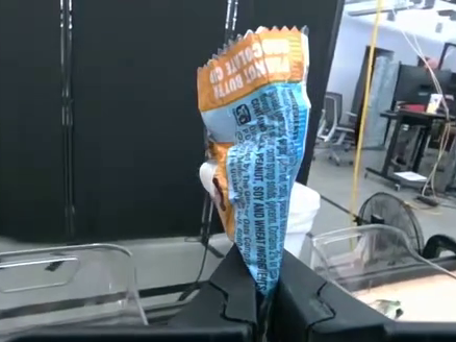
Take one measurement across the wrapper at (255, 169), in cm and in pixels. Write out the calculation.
Physical size ≈ 5.9 cm
Edges: (251, 32), (260, 291)
Size in the image = sqrt((260 - 251)^2 + (291 - 32)^2) = 259 px
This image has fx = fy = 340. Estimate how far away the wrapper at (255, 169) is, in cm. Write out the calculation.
Distance from the camera = focal length * physical size / size in the image = 340 * 5.9 / 259 = 7.7 cm
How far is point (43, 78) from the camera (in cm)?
183.5
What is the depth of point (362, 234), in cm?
46.6
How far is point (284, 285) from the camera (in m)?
0.073
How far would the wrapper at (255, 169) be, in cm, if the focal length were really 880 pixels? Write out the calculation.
Distance from the camera = focal length * physical size / size in the image = 880 * 5.9 / 259 = 20.0 cm
